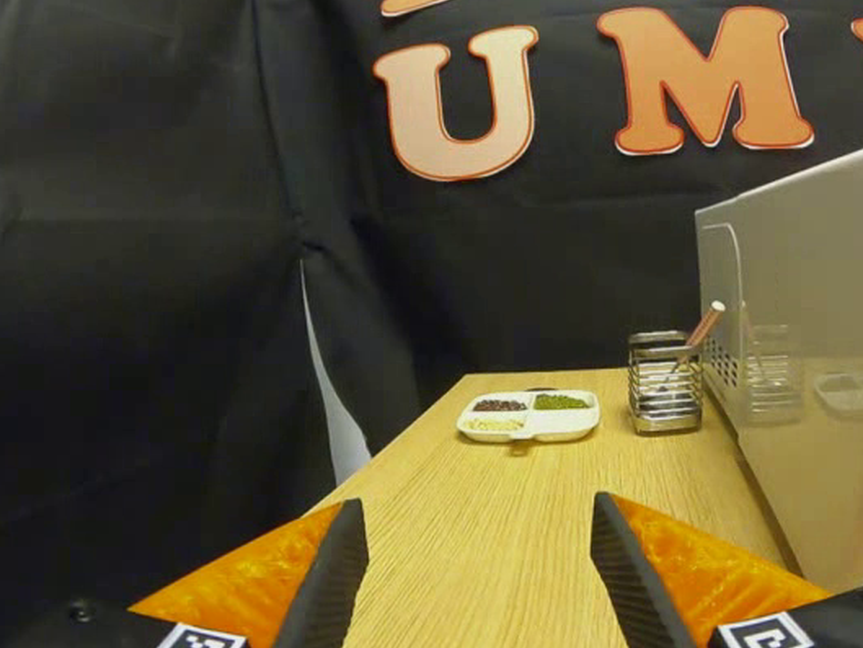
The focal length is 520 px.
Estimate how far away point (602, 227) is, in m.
0.942
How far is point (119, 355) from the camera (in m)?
0.636
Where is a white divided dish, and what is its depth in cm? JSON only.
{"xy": [531, 413], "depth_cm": 63.4}
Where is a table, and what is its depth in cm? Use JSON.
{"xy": [493, 632], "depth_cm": 23.0}
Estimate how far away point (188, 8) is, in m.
0.847
